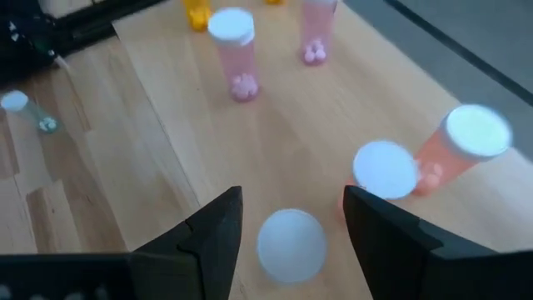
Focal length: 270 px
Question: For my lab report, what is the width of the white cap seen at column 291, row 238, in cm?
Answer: 2.5cm

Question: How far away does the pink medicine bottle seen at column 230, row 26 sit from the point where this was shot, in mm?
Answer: 154mm

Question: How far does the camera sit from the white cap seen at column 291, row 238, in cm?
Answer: 9.8cm

